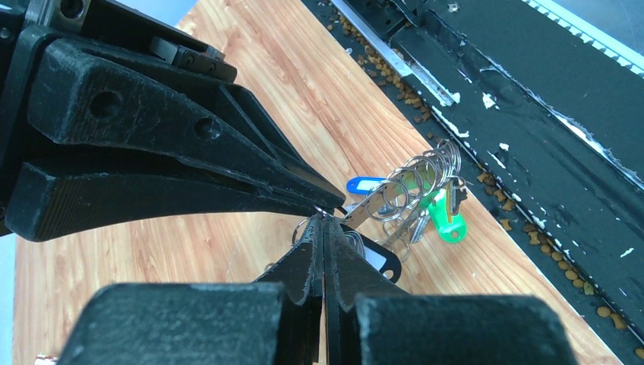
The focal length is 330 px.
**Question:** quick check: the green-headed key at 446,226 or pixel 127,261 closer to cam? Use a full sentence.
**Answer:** Comparing how far the green-headed key at 446,226 and pixel 127,261 are from the camera, the nearer is the green-headed key at 446,226.

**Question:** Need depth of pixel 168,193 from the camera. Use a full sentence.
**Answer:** In this image, the depth of pixel 168,193 is roughly 4.4 inches.

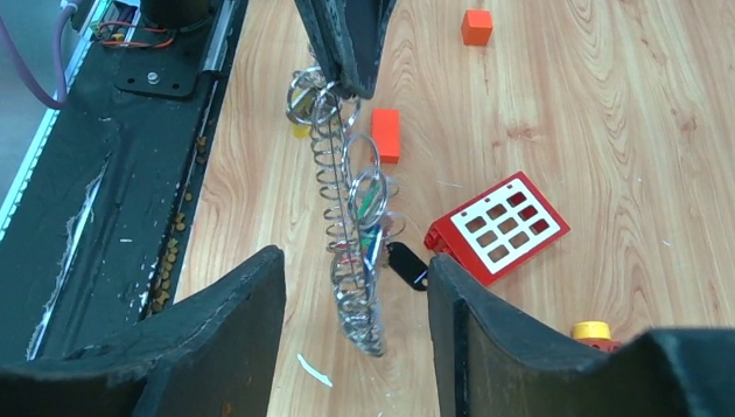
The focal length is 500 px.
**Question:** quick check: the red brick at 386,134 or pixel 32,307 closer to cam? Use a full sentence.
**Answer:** Comparing how far the red brick at 386,134 and pixel 32,307 are from the camera, the nearer is pixel 32,307.

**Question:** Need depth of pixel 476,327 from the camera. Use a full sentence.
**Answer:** In this image, the depth of pixel 476,327 is roughly 3.4 inches.

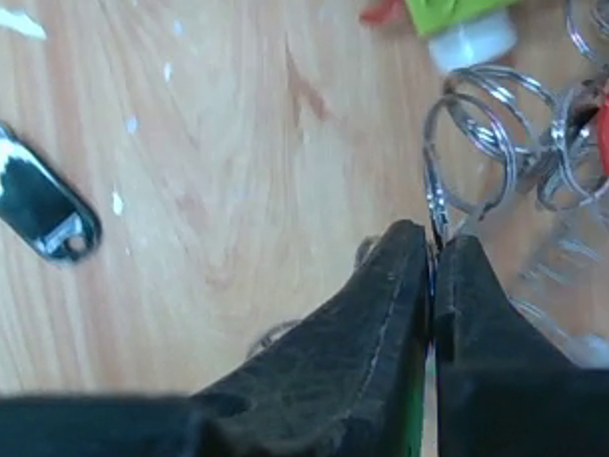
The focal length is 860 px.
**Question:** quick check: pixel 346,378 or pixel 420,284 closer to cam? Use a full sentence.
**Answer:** Comparing how far pixel 346,378 and pixel 420,284 are from the camera, the nearer is pixel 346,378.

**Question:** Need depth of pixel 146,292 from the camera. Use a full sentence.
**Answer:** In this image, the depth of pixel 146,292 is roughly 12.0 inches.

